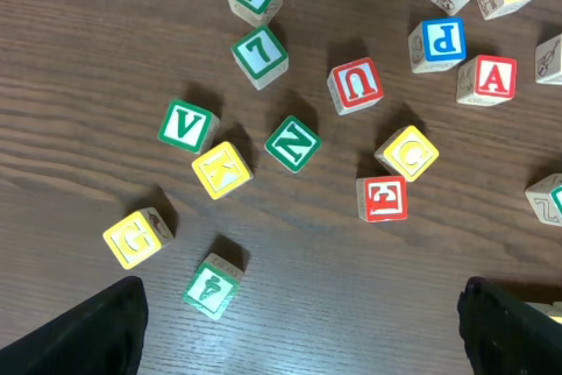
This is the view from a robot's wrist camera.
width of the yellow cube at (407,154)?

about 3.3 centimeters

